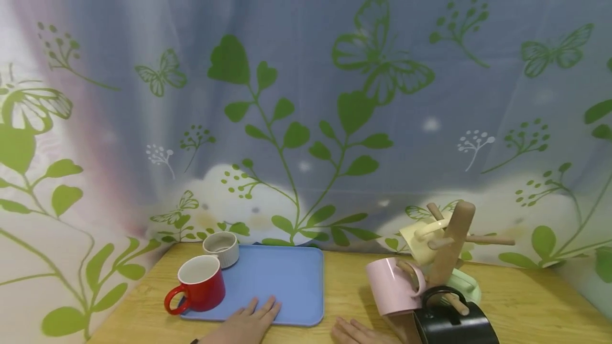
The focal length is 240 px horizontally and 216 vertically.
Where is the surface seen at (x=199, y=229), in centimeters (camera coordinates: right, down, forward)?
(-29.1, 17.3, 65.7)

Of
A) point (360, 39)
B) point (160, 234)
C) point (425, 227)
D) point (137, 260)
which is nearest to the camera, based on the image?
point (360, 39)

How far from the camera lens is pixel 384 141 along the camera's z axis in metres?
0.44

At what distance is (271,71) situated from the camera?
1.325 ft

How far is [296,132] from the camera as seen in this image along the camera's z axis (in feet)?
1.49

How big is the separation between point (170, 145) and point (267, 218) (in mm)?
283

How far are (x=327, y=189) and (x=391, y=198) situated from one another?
0.460ft

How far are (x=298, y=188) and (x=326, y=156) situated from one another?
10.7cm

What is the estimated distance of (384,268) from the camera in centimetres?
47.5

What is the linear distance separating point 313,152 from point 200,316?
42.1 cm

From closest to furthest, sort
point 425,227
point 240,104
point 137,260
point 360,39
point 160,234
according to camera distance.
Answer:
point 360,39 → point 425,227 → point 240,104 → point 137,260 → point 160,234

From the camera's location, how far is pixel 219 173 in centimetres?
53.5

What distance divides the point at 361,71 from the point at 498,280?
619 mm

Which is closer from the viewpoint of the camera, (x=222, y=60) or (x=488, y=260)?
(x=222, y=60)

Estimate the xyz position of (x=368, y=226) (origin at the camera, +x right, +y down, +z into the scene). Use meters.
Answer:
(0.149, 0.146, 0.578)

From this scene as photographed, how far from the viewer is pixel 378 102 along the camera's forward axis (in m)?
0.41

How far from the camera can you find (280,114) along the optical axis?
0.44m

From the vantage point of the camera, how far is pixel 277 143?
46.8cm

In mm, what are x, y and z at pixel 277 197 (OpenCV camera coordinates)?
(-66, 65, 549)

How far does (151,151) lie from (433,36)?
521 mm

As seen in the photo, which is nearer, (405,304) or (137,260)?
(405,304)

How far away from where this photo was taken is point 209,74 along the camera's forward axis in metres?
0.40
